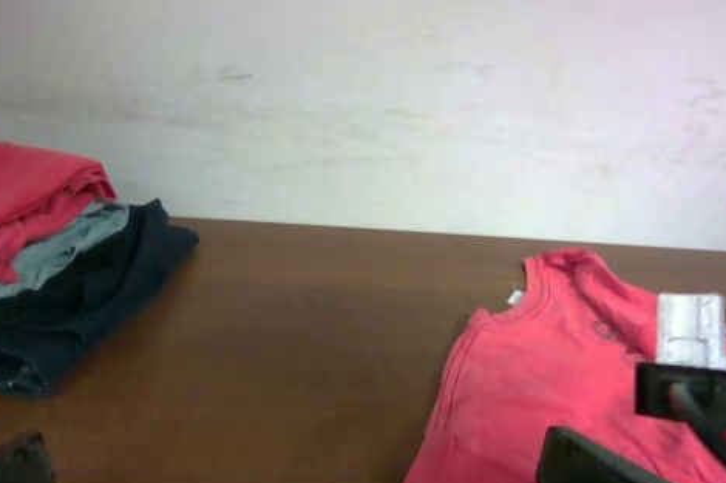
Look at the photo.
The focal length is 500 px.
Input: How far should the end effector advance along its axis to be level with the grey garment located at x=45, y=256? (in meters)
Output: Still 0.295 m.
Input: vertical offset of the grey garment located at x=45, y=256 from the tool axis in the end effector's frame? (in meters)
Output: The gripper's vertical error to the grey garment located at x=45, y=256, expressed in its own frame, is 0.088 m down.
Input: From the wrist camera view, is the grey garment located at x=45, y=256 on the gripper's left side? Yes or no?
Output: Yes
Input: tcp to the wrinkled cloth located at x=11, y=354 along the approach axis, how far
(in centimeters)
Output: Looks like 20.7 cm.
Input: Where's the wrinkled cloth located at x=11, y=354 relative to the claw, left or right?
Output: Confirmed: left.
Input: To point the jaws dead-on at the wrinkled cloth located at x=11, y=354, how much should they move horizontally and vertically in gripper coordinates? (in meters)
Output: It's 0.194 m to the left and 0.121 m down in the gripper's frame.
